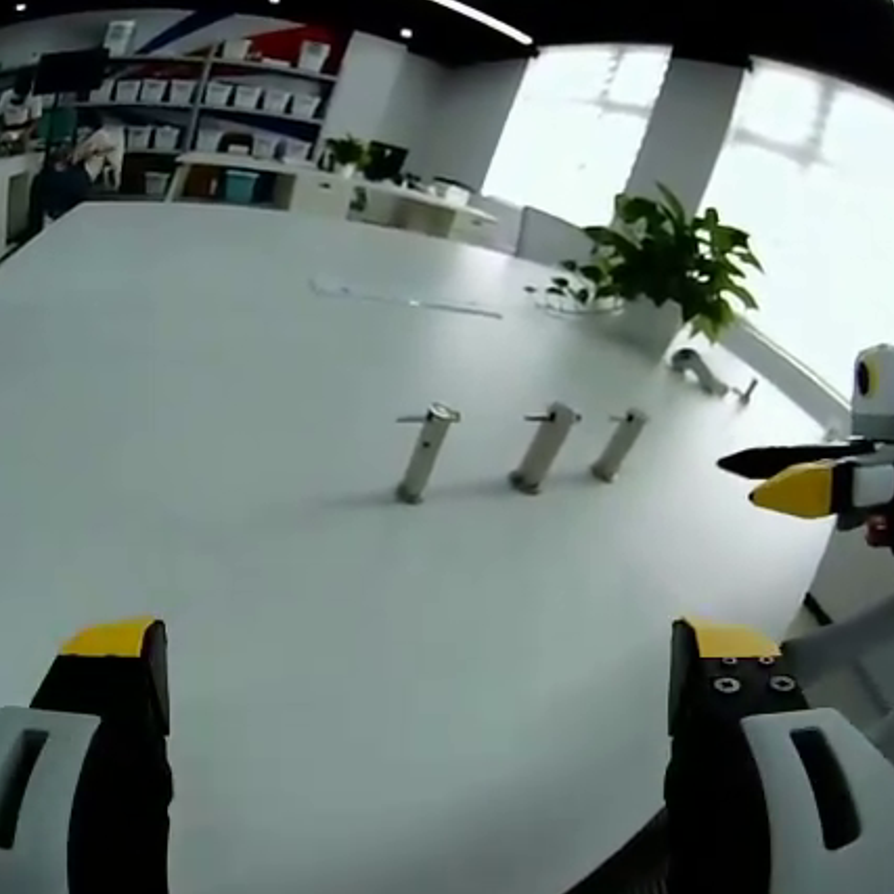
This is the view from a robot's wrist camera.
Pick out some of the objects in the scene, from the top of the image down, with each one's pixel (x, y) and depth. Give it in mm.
white storage bin: [181, 93]; 3271 mm
white storage bin: [275, 101]; 3755 mm
white storage bin: [302, 105]; 3914 mm
white storage bin: [168, 137]; 3541 mm
white storage bin: [294, 151]; 4240 mm
green potted plant: [348, 153]; 2866 mm
blue bin: [239, 185]; 4039 mm
green potted plant: [668, 269]; 770 mm
silver metal cylinder: [557, 421]; 280 mm
silver metal cylinder: [436, 421]; 236 mm
silver metal cylinder: [631, 426]; 328 mm

